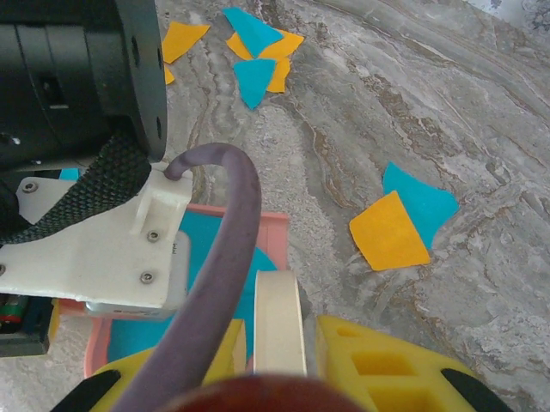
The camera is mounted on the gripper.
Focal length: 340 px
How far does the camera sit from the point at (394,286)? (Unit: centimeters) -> 26.3
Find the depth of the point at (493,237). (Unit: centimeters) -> 28.7
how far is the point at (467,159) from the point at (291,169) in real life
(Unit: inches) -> 6.7
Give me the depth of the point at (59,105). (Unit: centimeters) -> 6.6
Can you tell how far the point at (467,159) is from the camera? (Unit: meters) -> 0.319
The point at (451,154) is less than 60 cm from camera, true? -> Yes
